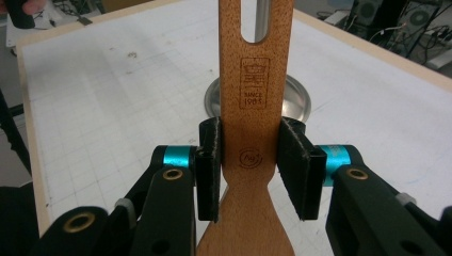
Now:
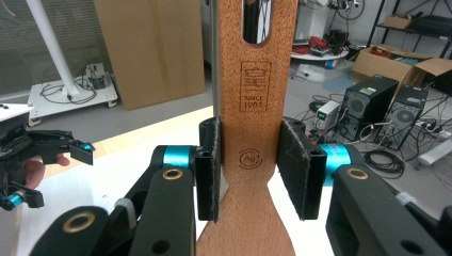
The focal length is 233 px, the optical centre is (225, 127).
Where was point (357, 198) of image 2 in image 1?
on the gripper
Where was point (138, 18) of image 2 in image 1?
out of view
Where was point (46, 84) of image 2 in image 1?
hidden
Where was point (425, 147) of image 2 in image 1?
[434, 55]
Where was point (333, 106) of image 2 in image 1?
[340, 16]
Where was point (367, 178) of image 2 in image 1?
on the gripper
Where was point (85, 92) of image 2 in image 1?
[69, 17]
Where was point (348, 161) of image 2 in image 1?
on the gripper
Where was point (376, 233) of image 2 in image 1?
on the gripper
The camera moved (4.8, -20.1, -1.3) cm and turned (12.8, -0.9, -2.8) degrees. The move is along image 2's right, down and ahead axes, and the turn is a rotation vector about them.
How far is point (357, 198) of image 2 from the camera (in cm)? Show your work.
Same point in image 1: it moves with the camera, so can't triangulate
Depth by eye ≈ 5.6 cm
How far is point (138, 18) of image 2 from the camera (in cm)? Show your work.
Same point in image 1: out of view, so can't triangulate
Depth by eye ≈ 166.0 cm
